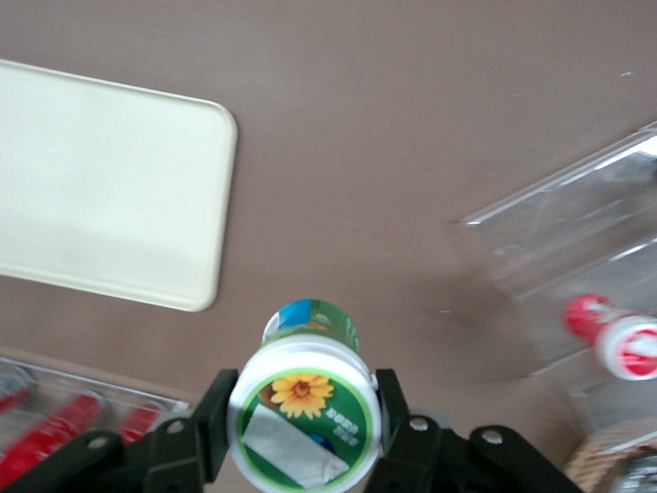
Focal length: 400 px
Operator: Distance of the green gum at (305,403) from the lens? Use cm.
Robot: 13.0
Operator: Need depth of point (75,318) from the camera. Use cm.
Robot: 53.8
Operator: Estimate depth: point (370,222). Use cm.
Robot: 49.8
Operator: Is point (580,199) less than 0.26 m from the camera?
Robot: Nope.
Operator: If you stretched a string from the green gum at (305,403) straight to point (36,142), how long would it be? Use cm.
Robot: 54.3
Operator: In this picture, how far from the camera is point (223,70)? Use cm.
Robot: 46.7
